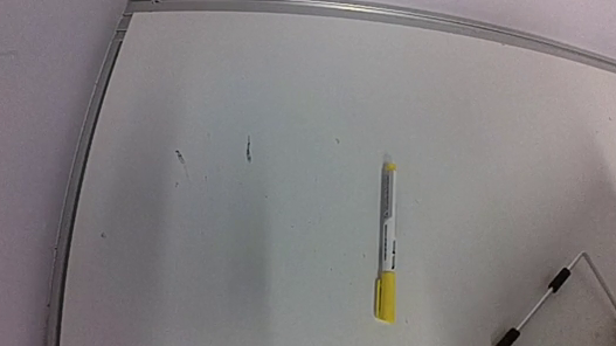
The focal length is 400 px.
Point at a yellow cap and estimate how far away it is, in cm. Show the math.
Location: (387, 282)
Edges: (384, 320), (386, 271)
Apparent size = √((386 - 384)² + (320 - 271)²) = 49 px
Real size ≈ 4.0 cm
Distance from the camera = focal length × real size / apparent size = 400 × 4.0 / 49 = 32.7 cm
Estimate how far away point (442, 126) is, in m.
0.397
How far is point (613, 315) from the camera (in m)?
0.334
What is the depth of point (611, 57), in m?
0.536
